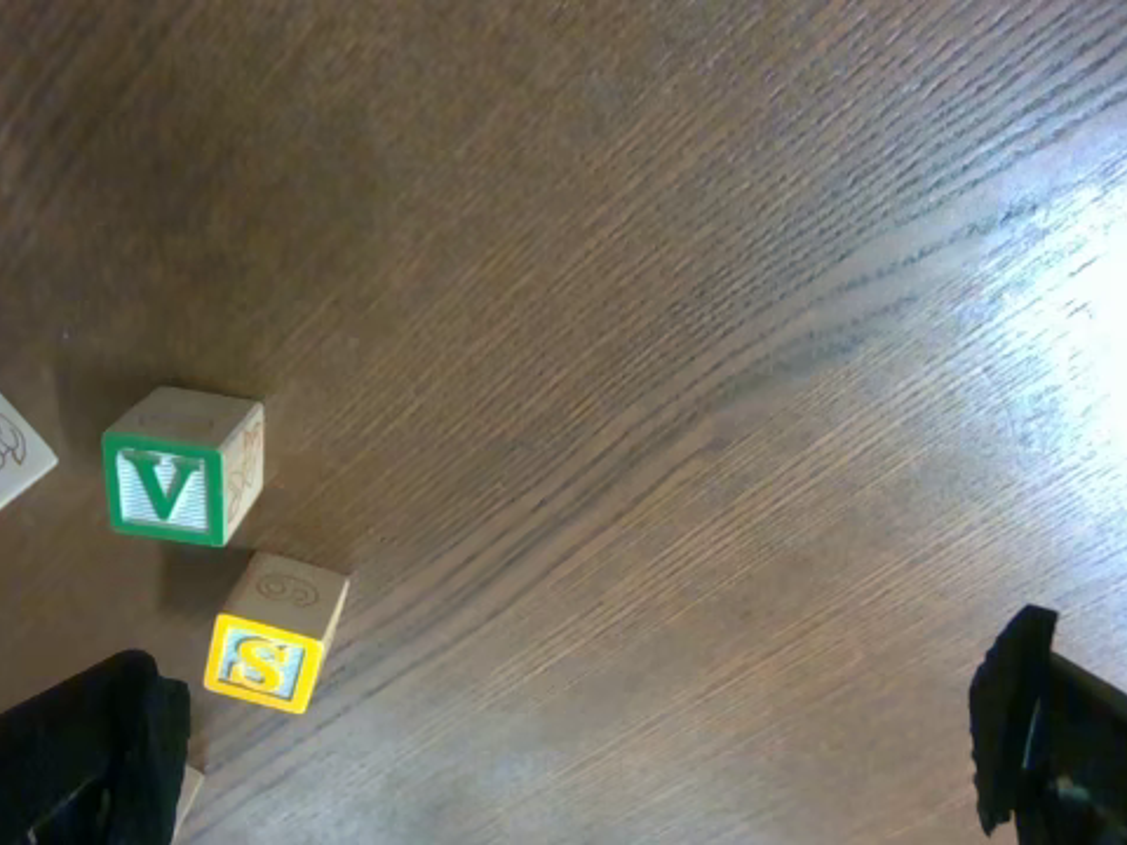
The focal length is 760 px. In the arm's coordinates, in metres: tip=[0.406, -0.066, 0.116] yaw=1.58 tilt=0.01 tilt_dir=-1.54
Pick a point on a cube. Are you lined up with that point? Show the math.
Cube: pixel (278, 620)
Where the gripper would land: (549, 360)
Error right in the image ≈ -0.076 m
Error up in the image ≈ -0.068 m
Image right, in the arm's axes = (cos(yaw), sin(yaw)) = (cos(1.58), sin(1.58)) = (-0.009, 1.000)
Image up, in the arm's axes = (-sin(yaw), cos(yaw)) = (-1.000, -0.009)
Move = error right · image right + error up · image up = -0.076 · (-0.009, 1.000) + (-0.068) · (-1.000, -0.009) = (0.069, -0.075) m
New position = tip + move = (0.406, -0.066) + (0.069, -0.075) = (0.475, -0.141) m
Length of the move = √(0.069² + (-0.075)²) = 0.102 m
Lined up (within 0.02 m)? 0.102 ≥ 0.02, so no
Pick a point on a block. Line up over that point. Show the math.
Block: pixel (184, 447)
Where the gripper would land: (549, 360)
Error right in the image ≈ -0.090 m
Error up in the image ≈ -0.012 m
Image right, in the arm's axes = (cos(yaw), sin(yaw)) = (cos(1.58), sin(1.58)) = (-0.009, 1.000)
Image up, in the arm's axes = (-sin(yaw), cos(yaw)) = (-1.000, -0.009)
Move = error right · image right + error up · image up = -0.090 · (-0.009, 1.000) + (-0.012) · (-1.000, -0.009) = (0.013, -0.090) m
New position = tip + move = (0.406, -0.066) + (0.013, -0.090) = (0.419, -0.156) m
Length of the move = √(0.013² + (-0.090)²) = 0.091 m
Already lined up (within 0.02 m)? 0.091 ≥ 0.02, so no
